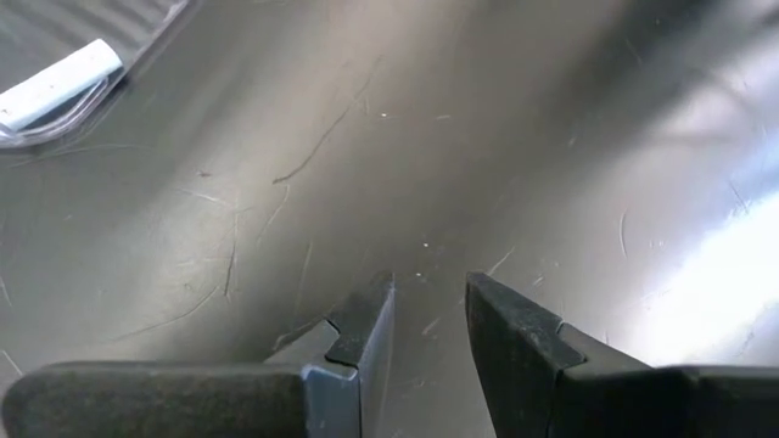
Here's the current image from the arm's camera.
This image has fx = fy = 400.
To face the white battery located at column 55, row 83 head-on, the hand should translate 5.0 inches left and 2.2 inches up.
In the gripper's forward direction, the gap from the tips to the white battery located at column 55, row 83 measures 1.8 inches.
